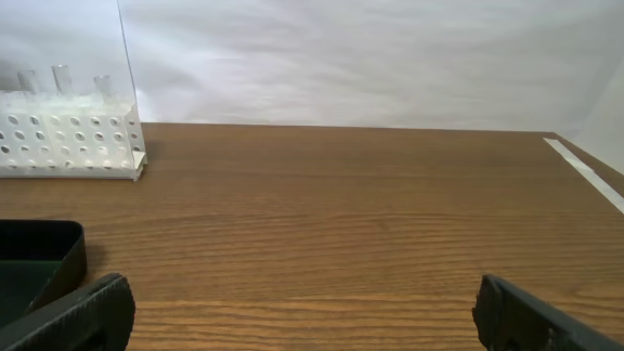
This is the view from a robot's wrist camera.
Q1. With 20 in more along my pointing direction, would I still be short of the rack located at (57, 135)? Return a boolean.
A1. False

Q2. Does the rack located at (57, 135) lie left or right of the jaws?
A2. Left.

